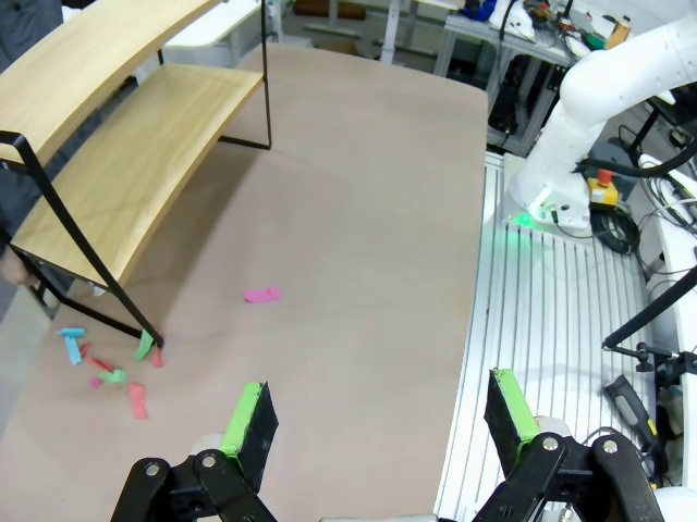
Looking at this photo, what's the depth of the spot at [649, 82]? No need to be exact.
49 cm
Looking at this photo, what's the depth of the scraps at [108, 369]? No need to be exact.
46 cm
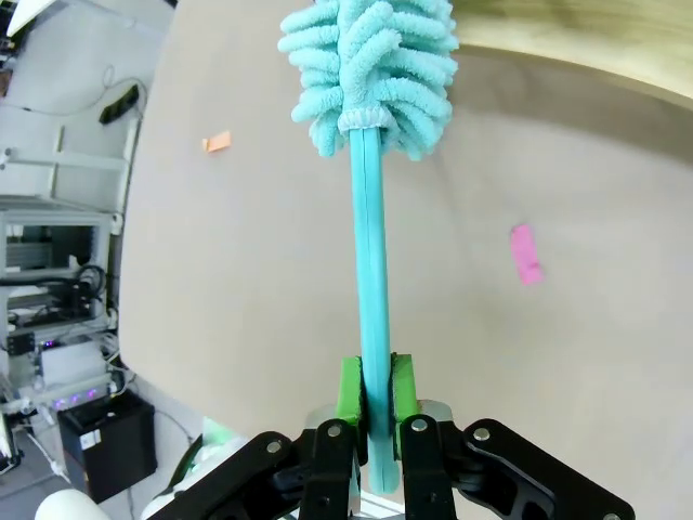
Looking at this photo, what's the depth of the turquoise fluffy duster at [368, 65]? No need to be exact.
12 cm
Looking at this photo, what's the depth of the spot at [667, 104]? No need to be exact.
25 cm
